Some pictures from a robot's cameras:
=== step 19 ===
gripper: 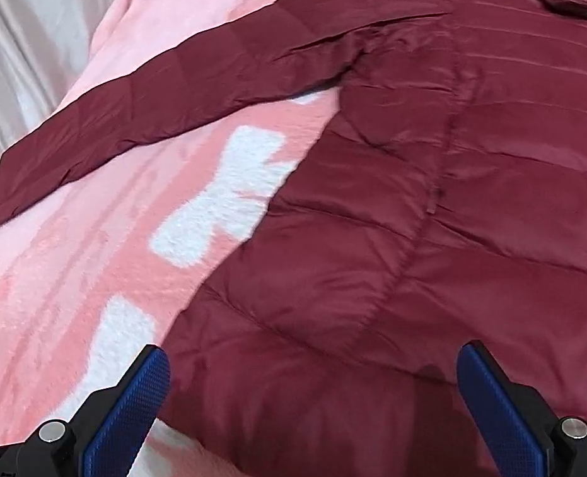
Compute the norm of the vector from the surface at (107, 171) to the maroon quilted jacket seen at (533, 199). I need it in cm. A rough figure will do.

30cm

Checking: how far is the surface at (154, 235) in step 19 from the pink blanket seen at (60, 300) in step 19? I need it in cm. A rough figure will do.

8cm

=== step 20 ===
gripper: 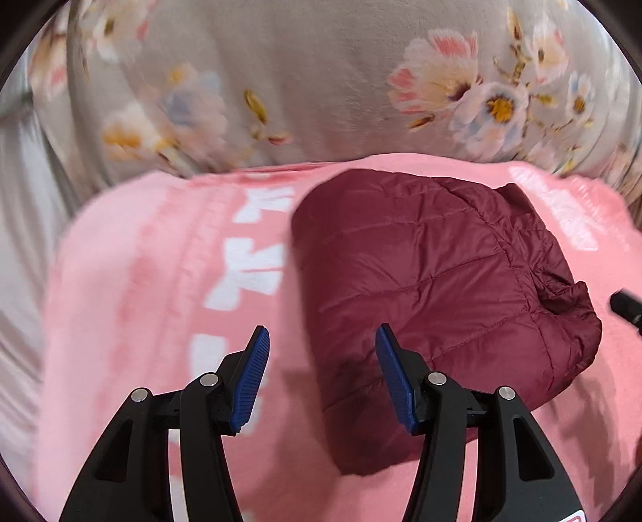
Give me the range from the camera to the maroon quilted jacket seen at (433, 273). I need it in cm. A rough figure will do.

17cm

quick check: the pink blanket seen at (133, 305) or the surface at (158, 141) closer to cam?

the pink blanket seen at (133, 305)

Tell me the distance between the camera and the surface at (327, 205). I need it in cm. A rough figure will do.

25cm

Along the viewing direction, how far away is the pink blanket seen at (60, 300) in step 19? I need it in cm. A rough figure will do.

22cm

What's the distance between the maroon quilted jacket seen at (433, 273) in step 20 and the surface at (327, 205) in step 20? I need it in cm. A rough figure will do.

13cm

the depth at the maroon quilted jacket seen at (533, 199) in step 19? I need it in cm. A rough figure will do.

16cm

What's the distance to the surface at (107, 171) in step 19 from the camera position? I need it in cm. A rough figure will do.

29cm

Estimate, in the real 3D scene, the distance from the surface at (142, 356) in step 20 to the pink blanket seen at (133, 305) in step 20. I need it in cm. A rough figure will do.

7cm

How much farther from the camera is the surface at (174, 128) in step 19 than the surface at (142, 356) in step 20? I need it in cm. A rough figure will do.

7cm

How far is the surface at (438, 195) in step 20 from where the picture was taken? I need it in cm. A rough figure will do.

23cm

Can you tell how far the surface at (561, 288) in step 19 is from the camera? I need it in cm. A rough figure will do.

13cm

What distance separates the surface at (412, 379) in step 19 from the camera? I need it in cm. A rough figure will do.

12cm

